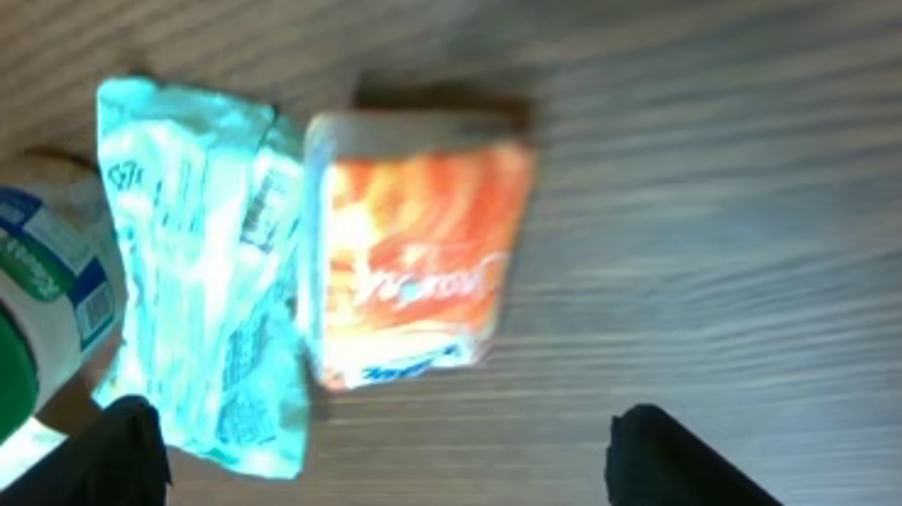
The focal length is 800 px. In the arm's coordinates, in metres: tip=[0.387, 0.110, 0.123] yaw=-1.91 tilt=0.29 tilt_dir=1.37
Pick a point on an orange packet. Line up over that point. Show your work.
Orange packet: pixel (419, 174)
Going straight down, the gripper lands at: (550, 73)
Error right in the picture ≈ -0.024 m
Error up in the picture ≈ -0.015 m
Picture right, in the arm's axes = (cos(yaw), sin(yaw)) = (cos(-1.91), sin(-1.91)) = (-0.333, -0.943)
Picture up, in the arm's axes = (-sin(yaw), cos(yaw)) = (0.943, -0.333)
Move = error right × picture right + error up × picture up = -0.024 × (-0.333, -0.943) + (-0.015) × (0.943, -0.333) = (-0.006, 0.028) m
Goal = tip + move = (0.387, 0.110) + (-0.006, 0.028) = (0.381, 0.138) m
Distance to move = √((-0.006)² + 0.028²) = 0.029 m
Already lined up (within 0.02 m)? 0.029 ≥ 0.02, so no
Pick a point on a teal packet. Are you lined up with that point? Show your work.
Teal packet: pixel (196, 145)
Going straight down, the gripper lands at: (550, 73)
Error right in the picture ≈ -0.096 m
Error up in the picture ≈ -0.026 m
Picture right, in the arm's axes = (cos(yaw), sin(yaw)) = (cos(-1.91), sin(-1.91)) = (-0.333, -0.943)
Picture up, in the arm's axes = (-sin(yaw), cos(yaw)) = (0.943, -0.333)
Move = error right × picture right + error up × picture up = -0.096 × (-0.333, -0.943) + (-0.026) × (0.943, -0.333) = (0.007, 0.099) m
Goal = tip + move = (0.387, 0.110) + (0.007, 0.099) = (0.394, 0.209) m
Distance to move = √(0.007² + 0.099²) = 0.099 m
Lined up (within 0.02 m)? 0.099 ≥ 0.02, so no
